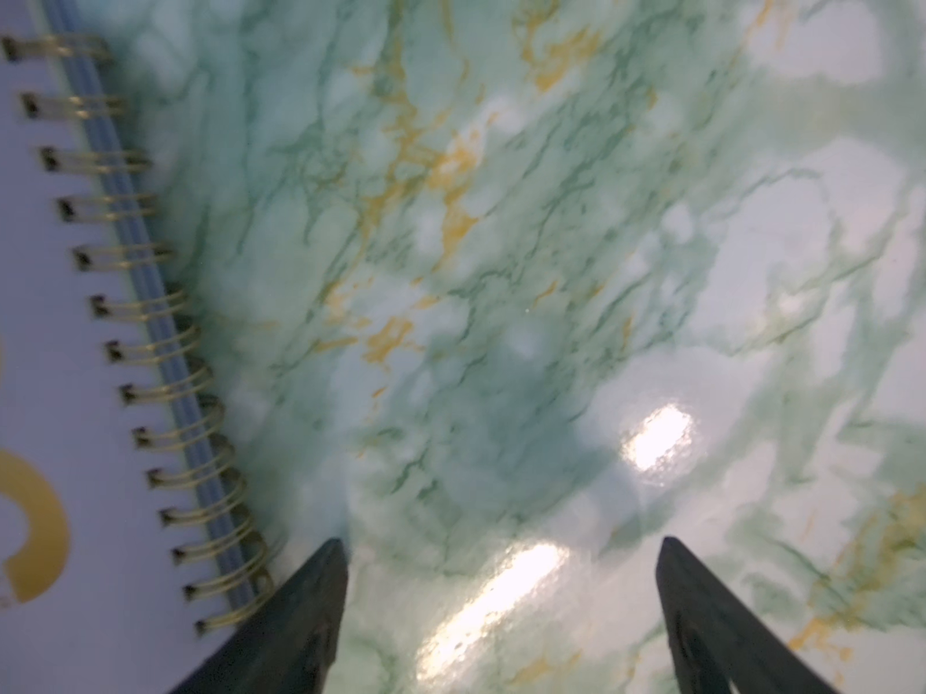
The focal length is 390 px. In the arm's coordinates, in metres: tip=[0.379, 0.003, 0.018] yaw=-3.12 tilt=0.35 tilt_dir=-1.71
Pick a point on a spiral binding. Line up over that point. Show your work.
Spiral binding: at (78, 208)
Where the gripper would land: (492, 544)
Error right in the image ≈ -0.081 m
Error up in the image ≈ 0.076 m
Image right, in the arm's axes = (cos(yaw), sin(yaw)) = (cos(-3.12), sin(-3.12)) = (-1.000, -0.022)
Image up, in the arm's axes = (-sin(yaw), cos(yaw)) = (0.022, -1.000)
Move = error right * image right + error up * image up = -0.081 * (-1.000, -0.022) + 0.076 * (0.022, -1.000) = (0.083, -0.074) m
Goal = tip + move = (0.379, 0.003) + (0.083, -0.074) = (0.462, -0.071) m
Distance to move = sqrt(0.083^2 + (-0.074)^2) = 0.111 m
Lined up before the move (within 0.02 m)? 0.111 >= 0.02, so no
